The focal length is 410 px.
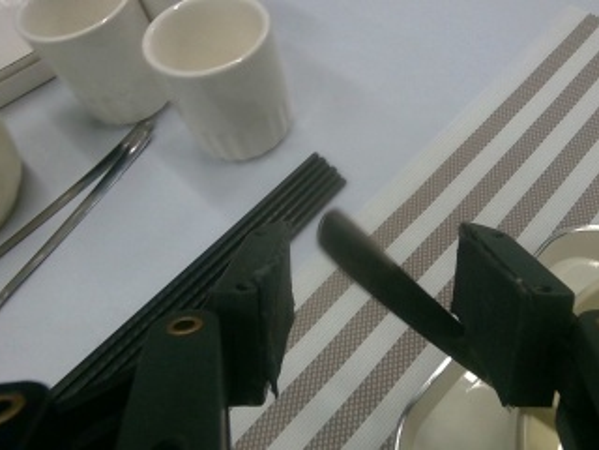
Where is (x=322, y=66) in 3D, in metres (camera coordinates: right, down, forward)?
(0.017, -0.109, 0.279)

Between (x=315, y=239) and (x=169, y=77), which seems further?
(x=315, y=239)

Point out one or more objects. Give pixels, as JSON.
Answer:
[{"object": "dark rod", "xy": [399, 289]}]

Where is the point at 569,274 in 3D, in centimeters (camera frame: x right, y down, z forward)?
(13.0, 2.4, 18.3)

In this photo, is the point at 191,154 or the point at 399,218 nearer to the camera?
the point at 399,218

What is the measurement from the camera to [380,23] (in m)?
0.293

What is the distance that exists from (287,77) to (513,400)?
0.250 metres

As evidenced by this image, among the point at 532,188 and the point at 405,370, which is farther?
the point at 532,188

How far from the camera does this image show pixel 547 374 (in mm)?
69

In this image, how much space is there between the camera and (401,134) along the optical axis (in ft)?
0.790

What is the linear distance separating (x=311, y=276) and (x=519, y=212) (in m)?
0.114

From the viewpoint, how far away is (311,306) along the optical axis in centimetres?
19.9

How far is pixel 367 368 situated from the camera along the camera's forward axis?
180mm

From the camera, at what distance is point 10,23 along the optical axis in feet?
1.131

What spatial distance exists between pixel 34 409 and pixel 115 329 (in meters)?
0.164

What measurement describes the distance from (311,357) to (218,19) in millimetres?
181

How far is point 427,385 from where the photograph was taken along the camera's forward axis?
0.170 m

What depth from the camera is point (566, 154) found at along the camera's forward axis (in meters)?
0.216
